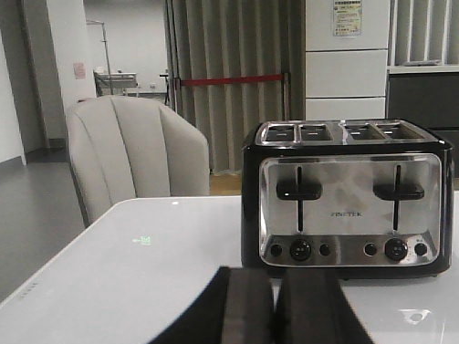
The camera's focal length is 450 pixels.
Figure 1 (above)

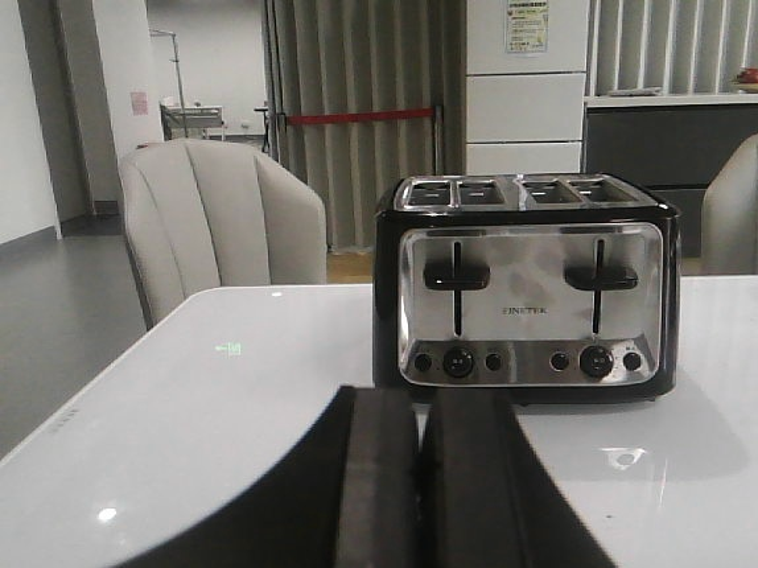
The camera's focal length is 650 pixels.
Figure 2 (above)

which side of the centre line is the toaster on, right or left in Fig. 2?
right
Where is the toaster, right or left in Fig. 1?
right
